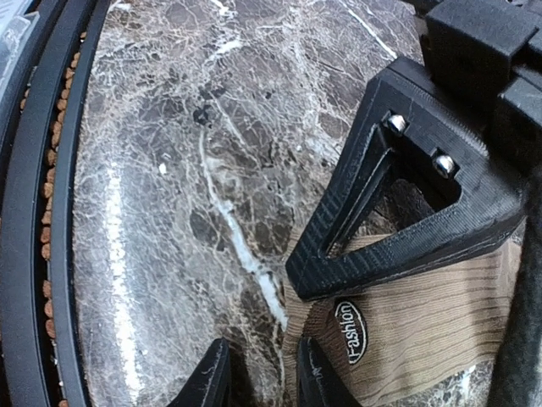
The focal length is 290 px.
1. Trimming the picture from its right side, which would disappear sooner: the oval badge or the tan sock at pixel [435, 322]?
The tan sock.
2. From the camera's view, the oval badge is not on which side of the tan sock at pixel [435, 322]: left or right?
Right.
